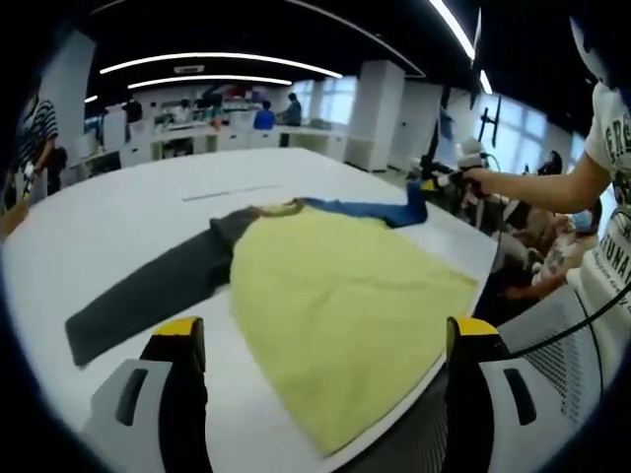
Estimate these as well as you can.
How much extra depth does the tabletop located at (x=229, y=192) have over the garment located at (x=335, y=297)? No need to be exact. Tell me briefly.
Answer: 9 inches behind.
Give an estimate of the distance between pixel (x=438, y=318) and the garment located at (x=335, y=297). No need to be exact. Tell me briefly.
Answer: Straight line: 6 inches.
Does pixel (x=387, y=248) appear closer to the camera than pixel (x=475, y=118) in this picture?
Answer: yes
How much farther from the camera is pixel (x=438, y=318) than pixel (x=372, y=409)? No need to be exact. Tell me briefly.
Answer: Depth difference is 4 inches.
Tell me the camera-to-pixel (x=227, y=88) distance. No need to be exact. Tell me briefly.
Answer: 176 inches, roughly.
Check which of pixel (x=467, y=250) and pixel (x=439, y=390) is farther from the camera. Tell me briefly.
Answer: My answer is pixel (x=467, y=250).
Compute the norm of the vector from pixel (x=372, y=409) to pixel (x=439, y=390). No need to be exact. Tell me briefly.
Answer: About 3 inches.
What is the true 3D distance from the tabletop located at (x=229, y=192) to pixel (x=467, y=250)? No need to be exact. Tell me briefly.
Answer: I get 25 inches.
